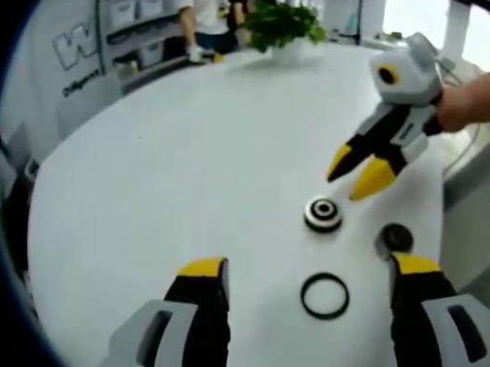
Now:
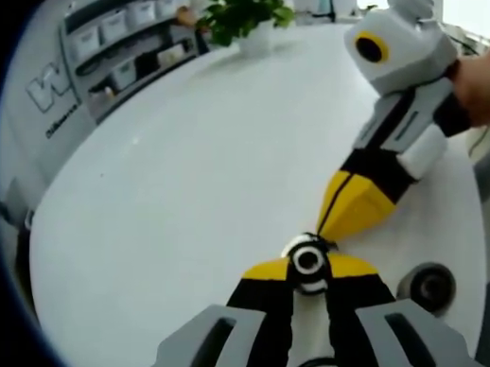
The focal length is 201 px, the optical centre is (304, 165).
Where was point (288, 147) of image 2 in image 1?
[313, 144]
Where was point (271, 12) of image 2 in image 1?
[306, 31]
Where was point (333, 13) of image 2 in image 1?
[358, 35]
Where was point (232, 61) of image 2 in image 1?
[264, 66]
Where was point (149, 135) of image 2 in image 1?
[191, 114]
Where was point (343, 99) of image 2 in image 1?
[356, 119]
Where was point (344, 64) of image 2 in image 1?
[361, 90]
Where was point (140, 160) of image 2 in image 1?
[184, 132]
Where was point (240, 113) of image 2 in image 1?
[275, 114]
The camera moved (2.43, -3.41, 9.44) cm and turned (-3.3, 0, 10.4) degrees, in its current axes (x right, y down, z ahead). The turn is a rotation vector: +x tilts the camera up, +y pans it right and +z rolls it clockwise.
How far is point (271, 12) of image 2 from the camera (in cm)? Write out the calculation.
Match in image 1: (306, 31)
Lens distortion: too large to triangulate
Depth by eye ≈ 52.8 cm
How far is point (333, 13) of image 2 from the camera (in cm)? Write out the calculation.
Match in image 1: (358, 35)
Lens distortion: too large to triangulate
Depth by eye ≈ 152.9 cm
